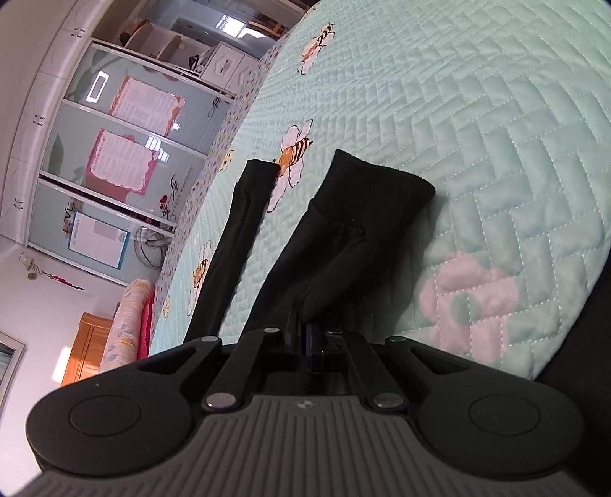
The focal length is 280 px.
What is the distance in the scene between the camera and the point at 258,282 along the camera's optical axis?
0.323 meters

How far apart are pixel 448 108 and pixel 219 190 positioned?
66.4 cm

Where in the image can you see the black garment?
[325,267]

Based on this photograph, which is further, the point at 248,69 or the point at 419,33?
the point at 248,69

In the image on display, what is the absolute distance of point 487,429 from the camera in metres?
0.041

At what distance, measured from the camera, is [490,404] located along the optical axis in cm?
4.7

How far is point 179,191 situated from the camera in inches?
90.75

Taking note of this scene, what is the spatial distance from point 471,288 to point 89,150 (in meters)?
2.744

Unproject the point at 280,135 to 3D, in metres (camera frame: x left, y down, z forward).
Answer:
(0.044, -0.190, 0.447)

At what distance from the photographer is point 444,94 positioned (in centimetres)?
16.2

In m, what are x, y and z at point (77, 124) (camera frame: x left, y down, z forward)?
(1.989, -1.082, 1.685)

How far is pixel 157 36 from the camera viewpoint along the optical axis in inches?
73.70

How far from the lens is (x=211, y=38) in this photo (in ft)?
7.053

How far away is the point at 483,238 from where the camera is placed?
118 millimetres

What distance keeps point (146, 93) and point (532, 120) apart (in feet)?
8.555

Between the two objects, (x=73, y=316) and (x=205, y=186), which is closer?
(x=205, y=186)

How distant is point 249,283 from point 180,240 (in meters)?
1.033

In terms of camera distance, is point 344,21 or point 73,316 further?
point 73,316

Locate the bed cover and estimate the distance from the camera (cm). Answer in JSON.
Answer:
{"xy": [477, 126], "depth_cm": 13.4}
